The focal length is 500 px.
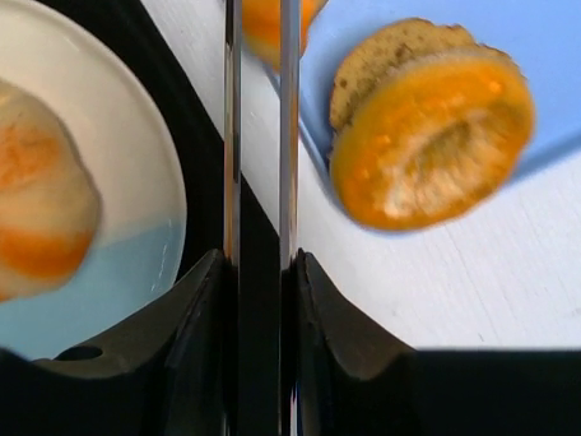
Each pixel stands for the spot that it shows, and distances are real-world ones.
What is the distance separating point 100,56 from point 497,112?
0.180 meters

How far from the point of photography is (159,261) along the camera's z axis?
26.1cm

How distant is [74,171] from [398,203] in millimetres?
151

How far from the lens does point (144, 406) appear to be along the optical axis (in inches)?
2.44

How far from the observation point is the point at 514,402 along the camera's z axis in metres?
0.032

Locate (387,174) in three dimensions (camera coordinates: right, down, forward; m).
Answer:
(0.043, -0.019, 0.219)

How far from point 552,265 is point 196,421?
0.854 feet

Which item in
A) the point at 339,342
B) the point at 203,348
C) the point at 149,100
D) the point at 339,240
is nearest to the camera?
the point at 339,342

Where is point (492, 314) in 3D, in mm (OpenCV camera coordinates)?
(121, 58, 301)

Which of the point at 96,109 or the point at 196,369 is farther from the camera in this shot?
the point at 96,109

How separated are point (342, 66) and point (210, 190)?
9.2 centimetres

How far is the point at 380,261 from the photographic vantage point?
0.287m

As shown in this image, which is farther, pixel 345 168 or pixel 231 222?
pixel 231 222

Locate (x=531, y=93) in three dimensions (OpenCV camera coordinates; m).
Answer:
(0.127, -0.065, 0.261)

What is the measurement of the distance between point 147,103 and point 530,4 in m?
0.197

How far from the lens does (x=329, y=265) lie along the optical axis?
286mm

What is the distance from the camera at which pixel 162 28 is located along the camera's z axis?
24.4cm

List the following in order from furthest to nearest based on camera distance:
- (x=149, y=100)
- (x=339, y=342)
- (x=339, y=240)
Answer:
(x=339, y=240) → (x=149, y=100) → (x=339, y=342)

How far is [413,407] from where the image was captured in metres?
0.035

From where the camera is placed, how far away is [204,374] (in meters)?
0.107

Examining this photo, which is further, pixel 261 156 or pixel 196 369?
pixel 261 156

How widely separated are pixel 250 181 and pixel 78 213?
0.281ft

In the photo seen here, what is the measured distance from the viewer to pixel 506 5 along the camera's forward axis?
0.813 feet
